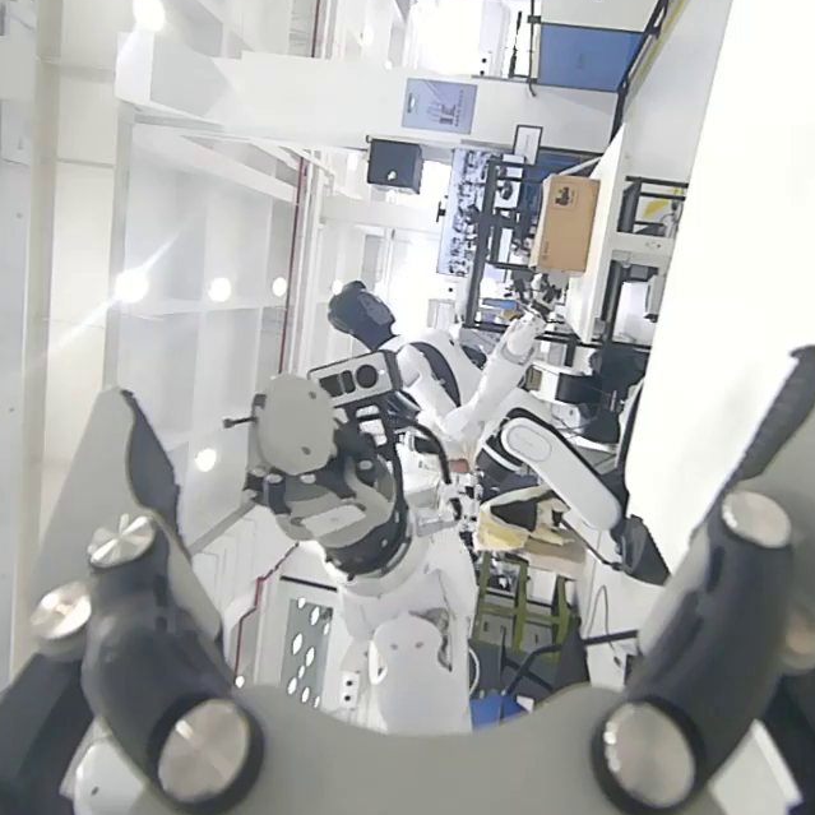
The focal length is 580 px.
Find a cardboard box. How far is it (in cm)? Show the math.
Position in the image: (570, 204)
Edges: (558, 273), (574, 173)
Apparent span = √((574 − 558)² + (273 − 173)²) = 101 px
True span ≈ 28.8 cm
Distance = focal length × true span / apparent span = 580 × 28.8 / 101 = 165.4 cm
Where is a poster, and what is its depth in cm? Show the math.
Position in the image: (433, 102)
Edges: (405, 102), (473, 109)
Apparent span = √((473 − 405)² + (109 − 102)²) = 68 px
True span ≈ 63.8 cm
Distance = focal length × true span / apparent span = 580 × 63.8 / 68 = 544.2 cm
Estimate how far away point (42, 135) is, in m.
4.457
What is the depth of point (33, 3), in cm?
427.2
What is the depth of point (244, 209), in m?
6.099
